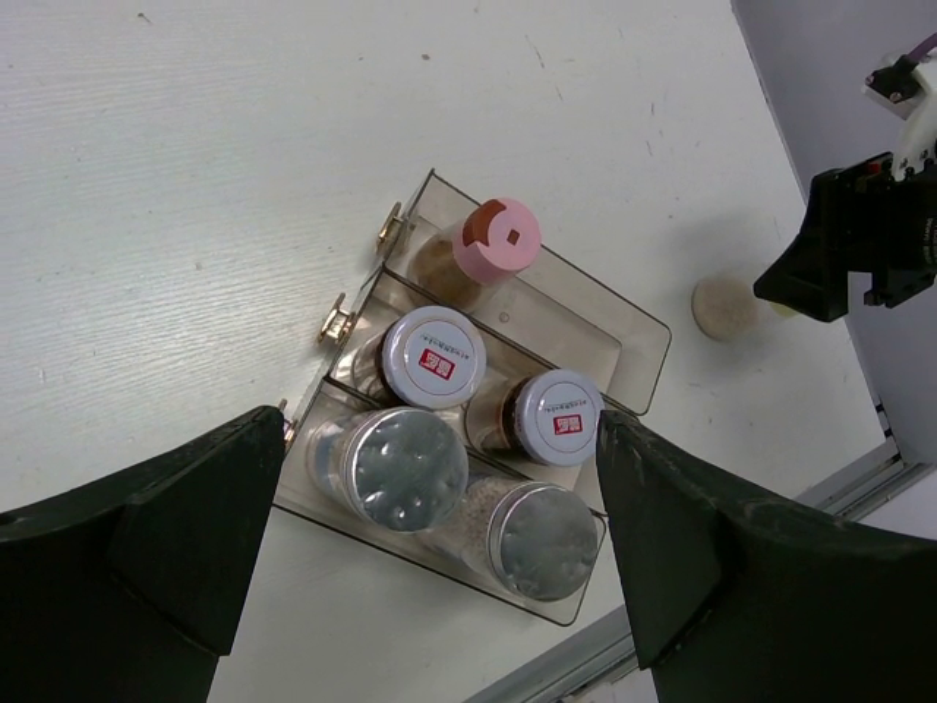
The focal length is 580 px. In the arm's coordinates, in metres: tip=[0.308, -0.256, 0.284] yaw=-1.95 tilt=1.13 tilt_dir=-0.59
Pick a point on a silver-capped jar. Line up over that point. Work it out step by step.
Silver-capped jar: at (396, 465)
Where the gripper would land: (292, 454)
Error right in the image: about 0.026 m
Error up in the image: about -0.009 m
Image right, in the arm's axes = (cos(yaw), sin(yaw)) = (cos(-1.95), sin(-1.95)) = (-0.370, -0.929)
Image up, in the arm's axes = (-sin(yaw), cos(yaw)) = (0.929, -0.370)
Move = error right * image right + error up * image up = 0.026 * (-0.370, -0.929) + (-0.009) * (0.929, -0.370) = (-0.018, -0.021) m
Target = tip + move = (0.308, -0.256) + (-0.018, -0.021) = (0.290, -0.277) m
Length of the move = sqrt((-0.018)^2 + (-0.021)^2) = 0.028 m
Lined up already (within 0.02 m)? 0.028 >= 0.02, so no
